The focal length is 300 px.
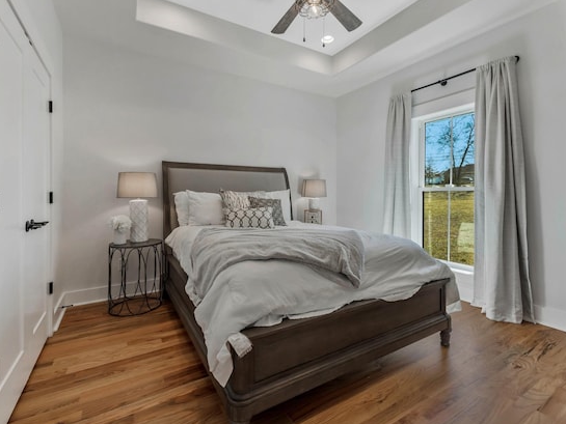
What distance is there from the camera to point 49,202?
7.64 feet

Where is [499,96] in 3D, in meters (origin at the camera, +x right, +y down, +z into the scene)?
(1.95, -1.04, 2.64)

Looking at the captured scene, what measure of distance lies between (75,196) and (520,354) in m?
4.02

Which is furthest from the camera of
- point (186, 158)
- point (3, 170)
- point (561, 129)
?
point (186, 158)

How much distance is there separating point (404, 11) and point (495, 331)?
10.1ft

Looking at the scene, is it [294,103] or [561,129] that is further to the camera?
[294,103]

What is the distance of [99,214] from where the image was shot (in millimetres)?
3097

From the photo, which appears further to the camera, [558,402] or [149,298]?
[149,298]

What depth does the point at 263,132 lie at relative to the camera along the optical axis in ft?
13.4

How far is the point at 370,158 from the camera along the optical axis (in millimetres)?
4138

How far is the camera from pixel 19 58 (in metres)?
1.60

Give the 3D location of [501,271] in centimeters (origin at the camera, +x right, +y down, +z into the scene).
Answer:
(194, 52, 260)

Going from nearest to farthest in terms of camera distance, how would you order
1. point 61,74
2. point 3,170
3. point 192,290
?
point 3,170 < point 192,290 < point 61,74

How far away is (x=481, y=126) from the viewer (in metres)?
2.80

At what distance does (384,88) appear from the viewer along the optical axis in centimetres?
388

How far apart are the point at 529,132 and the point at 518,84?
1.47 feet

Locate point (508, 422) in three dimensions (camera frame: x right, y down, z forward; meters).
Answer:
(1.11, 1.03, 1.44)

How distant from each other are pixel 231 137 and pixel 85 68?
64.3 inches

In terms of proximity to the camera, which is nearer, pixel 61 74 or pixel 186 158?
pixel 61 74

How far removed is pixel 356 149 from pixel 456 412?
136 inches

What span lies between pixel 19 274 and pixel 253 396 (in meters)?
1.41

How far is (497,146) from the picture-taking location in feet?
8.65

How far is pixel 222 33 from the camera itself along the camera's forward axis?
10.2ft
